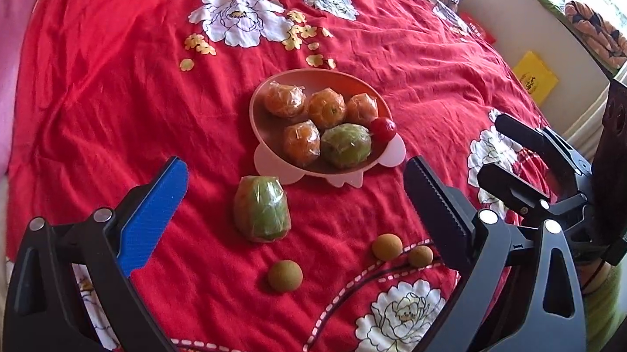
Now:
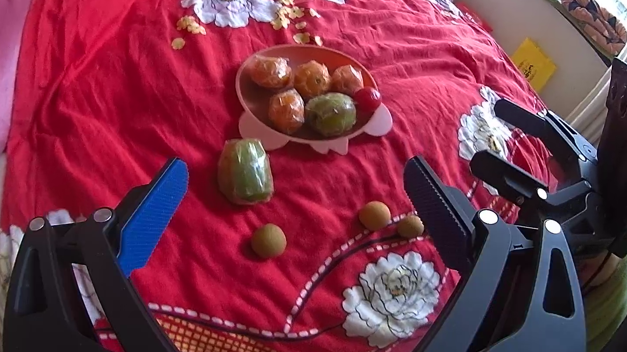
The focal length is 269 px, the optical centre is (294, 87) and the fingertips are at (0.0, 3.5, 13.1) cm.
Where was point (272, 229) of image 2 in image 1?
[289, 265]
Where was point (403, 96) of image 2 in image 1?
[416, 123]
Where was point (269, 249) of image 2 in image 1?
[286, 285]
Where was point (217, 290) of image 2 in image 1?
[235, 324]
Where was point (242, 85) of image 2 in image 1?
[256, 114]
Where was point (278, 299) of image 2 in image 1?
[295, 330]
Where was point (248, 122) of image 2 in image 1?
[263, 155]
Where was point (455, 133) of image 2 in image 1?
[465, 161]
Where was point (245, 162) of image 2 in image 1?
[264, 202]
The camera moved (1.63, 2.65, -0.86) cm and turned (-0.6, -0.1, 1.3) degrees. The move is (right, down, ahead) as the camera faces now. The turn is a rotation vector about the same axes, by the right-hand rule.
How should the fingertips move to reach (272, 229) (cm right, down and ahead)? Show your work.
Same point in image 1: (289, 265)
Lens distortion: too large to triangulate
Depth ≈ 18.0 cm
Right of the camera ≈ -1.6 cm
Down from the camera ≈ 10.5 cm
Offset = (right, down, depth) - fingertips = (-1.6, 10.5, 18.0) - (0.0, 3.5, 13.1) = (-1.6, 7.0, 4.9) cm
Between the fingers? no
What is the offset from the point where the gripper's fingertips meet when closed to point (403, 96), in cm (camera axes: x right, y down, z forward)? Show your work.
Same point in image 1: (416, 123)
Lens distortion: too large to triangulate
Depth ≈ 31.1 cm
Right of the camera ≈ 13.4 cm
Down from the camera ≈ 1.1 cm
Offset = (right, down, depth) - fingertips = (13.4, 1.1, 31.1) - (0.0, 3.5, 13.1) = (13.4, -2.4, 18.0) cm
Between the fingers? no
